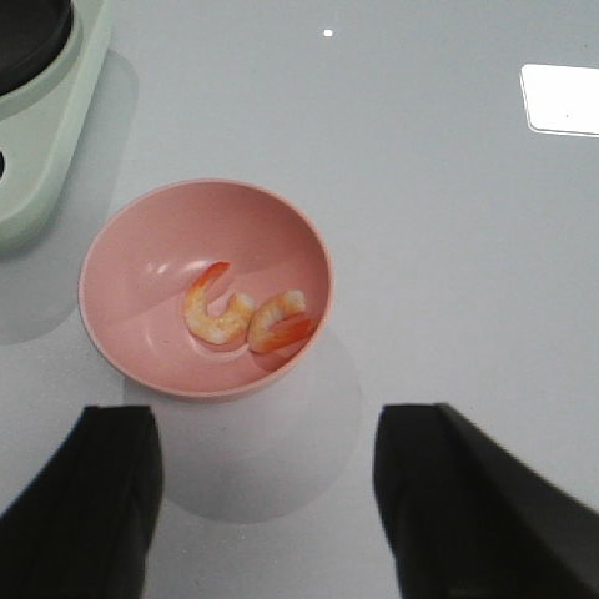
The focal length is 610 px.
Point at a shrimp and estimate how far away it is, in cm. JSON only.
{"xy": [270, 333], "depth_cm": 35.5}
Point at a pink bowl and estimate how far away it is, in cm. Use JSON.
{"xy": [189, 225], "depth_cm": 37.3}
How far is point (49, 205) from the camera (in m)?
0.38
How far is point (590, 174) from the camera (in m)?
0.45
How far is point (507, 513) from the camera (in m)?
0.08
